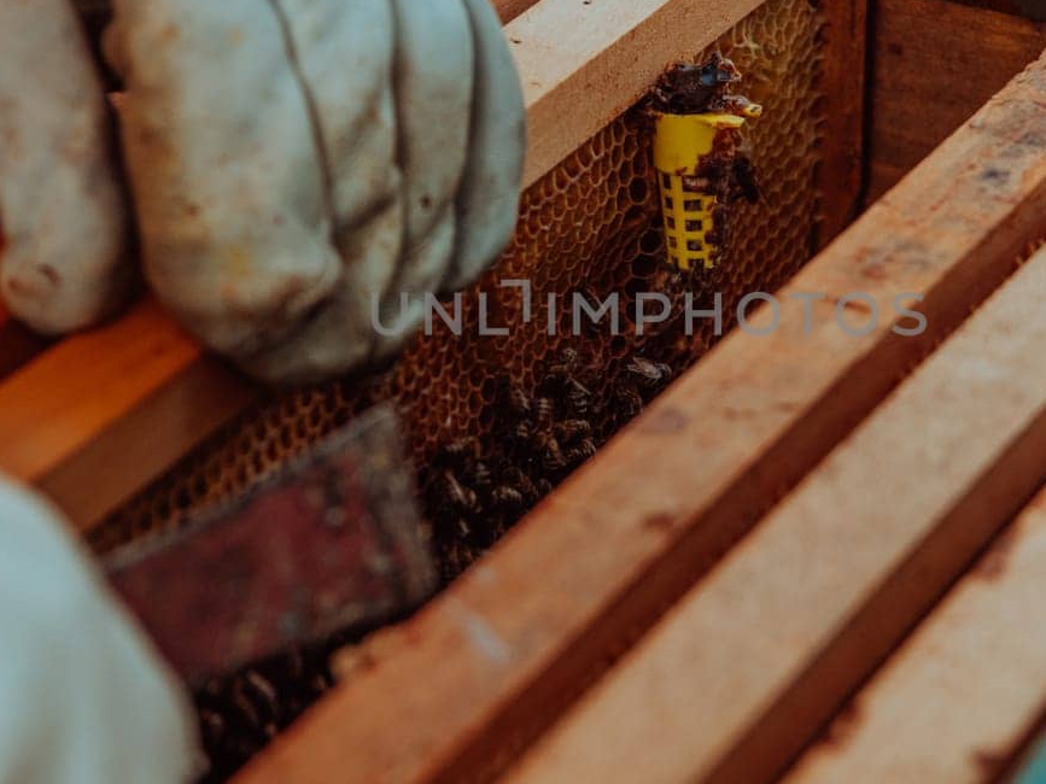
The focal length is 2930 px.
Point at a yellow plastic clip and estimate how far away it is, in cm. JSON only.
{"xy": [688, 188], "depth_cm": 83.0}
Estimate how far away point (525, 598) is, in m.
0.615
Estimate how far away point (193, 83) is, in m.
0.635
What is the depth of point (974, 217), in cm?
71.3
